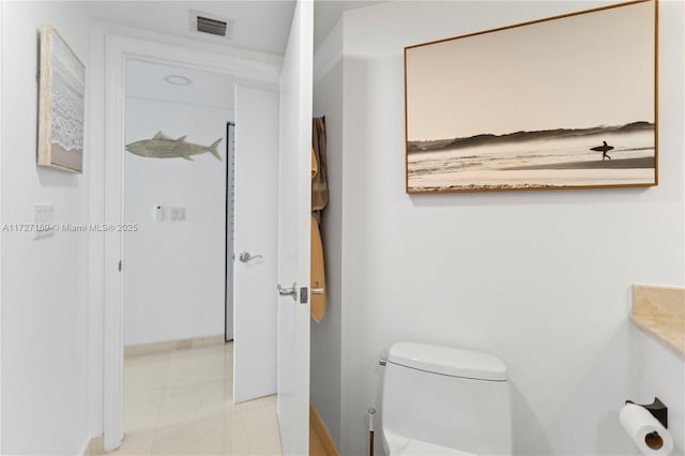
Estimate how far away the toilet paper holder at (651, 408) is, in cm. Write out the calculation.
Opposite edges: (625, 400), (668, 426)
Real span ≈ 14.2 cm
Span in the image = √((668 − 625)² + (426 − 400)²) = 50 px
Focal length ≈ 340 px
Distance from the camera = focal length × real span / span in the image = 340 × 14.2 / 50 = 96.6 cm
